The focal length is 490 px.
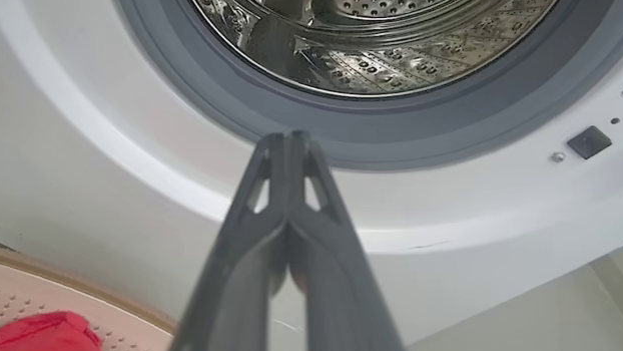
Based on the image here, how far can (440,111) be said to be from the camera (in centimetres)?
39.3

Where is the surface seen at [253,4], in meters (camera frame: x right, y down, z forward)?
(-0.084, -0.249, 0.697)

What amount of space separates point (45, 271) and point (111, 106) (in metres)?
0.147

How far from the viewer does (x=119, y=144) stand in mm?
397

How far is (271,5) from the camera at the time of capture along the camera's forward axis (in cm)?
71.4

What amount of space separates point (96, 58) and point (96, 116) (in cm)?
5.2

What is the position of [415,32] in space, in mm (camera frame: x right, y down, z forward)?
(151, -207, 704)

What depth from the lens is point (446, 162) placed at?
38.5 cm

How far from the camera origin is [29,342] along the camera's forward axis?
0.428 metres

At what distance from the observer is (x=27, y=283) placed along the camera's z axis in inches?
16.08

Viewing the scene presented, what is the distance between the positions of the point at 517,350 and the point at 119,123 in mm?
949

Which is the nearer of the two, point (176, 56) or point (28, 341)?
point (176, 56)

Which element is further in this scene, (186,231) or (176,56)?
(186,231)

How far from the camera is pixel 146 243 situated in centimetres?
46.8

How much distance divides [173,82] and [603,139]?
0.314m

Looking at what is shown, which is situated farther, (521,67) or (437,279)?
(437,279)

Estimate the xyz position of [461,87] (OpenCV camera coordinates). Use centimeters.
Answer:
(12.2, -7.1, 39.9)

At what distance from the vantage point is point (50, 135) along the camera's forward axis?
0.383m

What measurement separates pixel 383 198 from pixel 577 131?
0.509ft

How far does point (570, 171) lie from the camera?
0.379 metres

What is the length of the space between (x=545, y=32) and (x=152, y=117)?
0.303 metres
